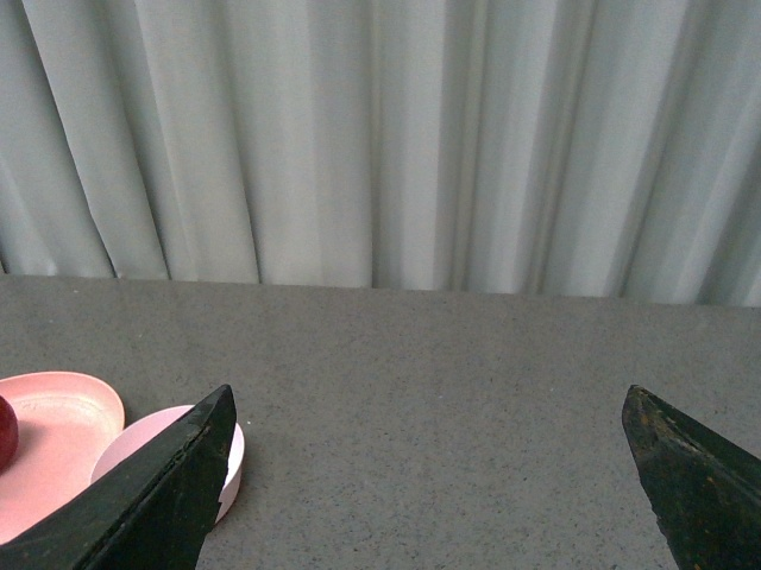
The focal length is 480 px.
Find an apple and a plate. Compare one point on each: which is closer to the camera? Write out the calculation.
Apple: pixel (8, 424), depth ≈ 43.1 cm
Plate: pixel (69, 412), depth ≈ 49.3 cm
Depths: 43.1 < 49.3
Closer: apple
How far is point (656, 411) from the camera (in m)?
0.09
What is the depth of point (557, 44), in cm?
54.7
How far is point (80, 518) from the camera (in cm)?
6.4
